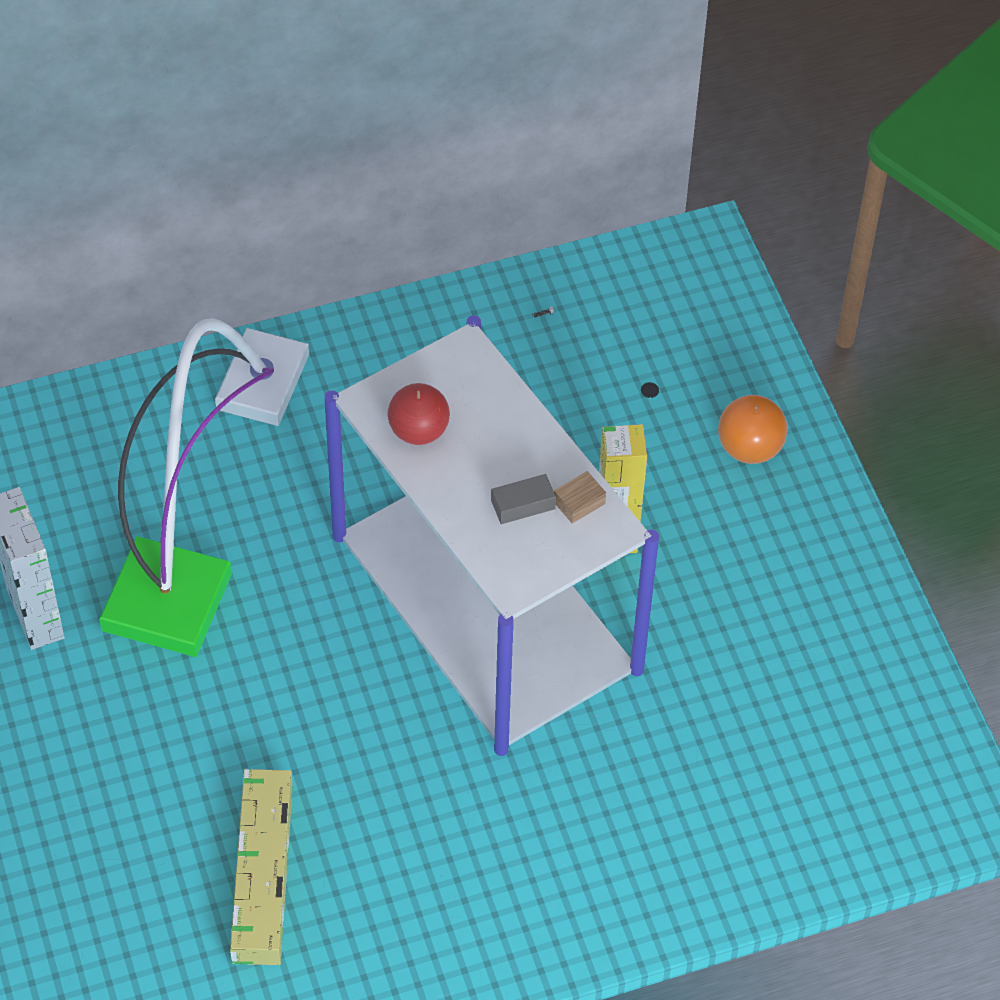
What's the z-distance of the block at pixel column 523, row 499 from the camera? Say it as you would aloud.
two hundred ninety-three centimetres
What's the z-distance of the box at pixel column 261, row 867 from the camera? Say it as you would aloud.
two hundred ninety-nine centimetres
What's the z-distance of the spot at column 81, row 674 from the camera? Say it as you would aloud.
three hundred fifteen centimetres
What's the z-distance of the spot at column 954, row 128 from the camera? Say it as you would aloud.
four hundred six centimetres
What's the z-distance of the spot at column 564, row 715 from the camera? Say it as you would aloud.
three hundred fourteen centimetres
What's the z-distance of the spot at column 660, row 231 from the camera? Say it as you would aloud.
three hundred fifty centimetres
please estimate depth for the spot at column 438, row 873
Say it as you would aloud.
three hundred three centimetres
